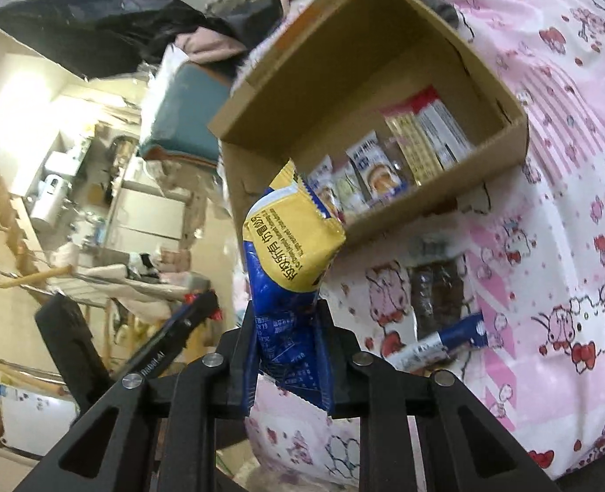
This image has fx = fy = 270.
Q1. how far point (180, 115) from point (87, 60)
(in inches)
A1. 37.5 in

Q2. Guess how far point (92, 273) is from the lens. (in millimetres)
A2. 1175 mm

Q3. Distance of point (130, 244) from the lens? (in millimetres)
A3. 2198 mm

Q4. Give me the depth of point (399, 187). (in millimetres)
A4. 231 mm

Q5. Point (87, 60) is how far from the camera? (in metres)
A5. 0.784 m

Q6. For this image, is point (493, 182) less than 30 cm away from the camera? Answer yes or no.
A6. yes

